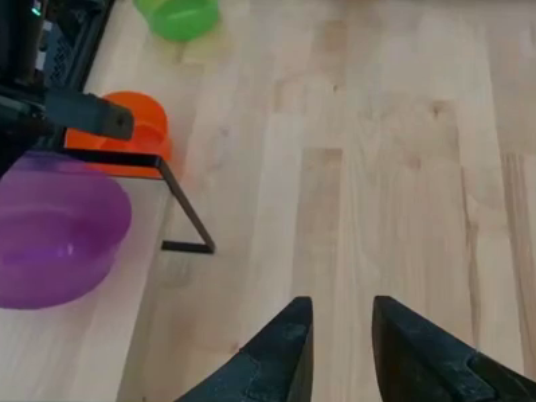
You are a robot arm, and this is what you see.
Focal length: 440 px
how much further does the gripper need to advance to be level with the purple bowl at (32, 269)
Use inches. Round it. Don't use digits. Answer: Five inches
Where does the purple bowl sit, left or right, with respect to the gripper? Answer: Left
